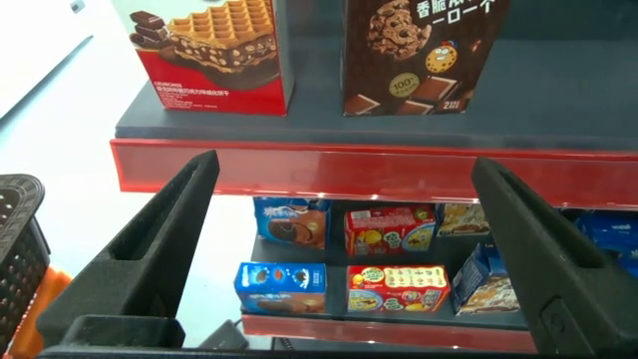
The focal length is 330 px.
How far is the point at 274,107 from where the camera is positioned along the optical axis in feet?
0.751

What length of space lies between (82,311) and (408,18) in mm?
186

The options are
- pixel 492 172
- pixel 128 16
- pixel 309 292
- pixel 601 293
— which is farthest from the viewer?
pixel 309 292

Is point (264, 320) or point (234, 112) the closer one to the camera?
point (234, 112)

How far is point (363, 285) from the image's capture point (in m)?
0.472

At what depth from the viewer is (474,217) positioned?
576 mm

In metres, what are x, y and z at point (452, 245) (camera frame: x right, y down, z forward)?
(0.245, 0.113, 0.594)

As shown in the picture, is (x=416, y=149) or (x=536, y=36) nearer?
(x=416, y=149)

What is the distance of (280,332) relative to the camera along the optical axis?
0.536 meters

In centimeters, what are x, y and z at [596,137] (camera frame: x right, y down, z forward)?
(18.6, -3.1, 21.5)

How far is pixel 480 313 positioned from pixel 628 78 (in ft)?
1.257

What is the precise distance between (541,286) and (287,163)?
0.545 ft

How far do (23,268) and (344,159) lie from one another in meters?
0.286

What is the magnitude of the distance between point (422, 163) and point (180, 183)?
161mm

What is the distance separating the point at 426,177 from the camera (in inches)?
8.79

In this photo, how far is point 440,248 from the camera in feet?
1.939

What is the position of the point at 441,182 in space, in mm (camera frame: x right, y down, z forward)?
(85, -1, 225)

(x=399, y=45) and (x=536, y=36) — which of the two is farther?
(x=536, y=36)

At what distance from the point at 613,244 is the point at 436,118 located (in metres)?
0.442

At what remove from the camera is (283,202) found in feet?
1.796

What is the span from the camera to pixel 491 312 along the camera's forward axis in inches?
19.99

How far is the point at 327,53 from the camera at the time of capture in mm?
285

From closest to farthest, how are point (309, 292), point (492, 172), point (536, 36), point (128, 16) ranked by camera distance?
1. point (492, 172)
2. point (128, 16)
3. point (536, 36)
4. point (309, 292)
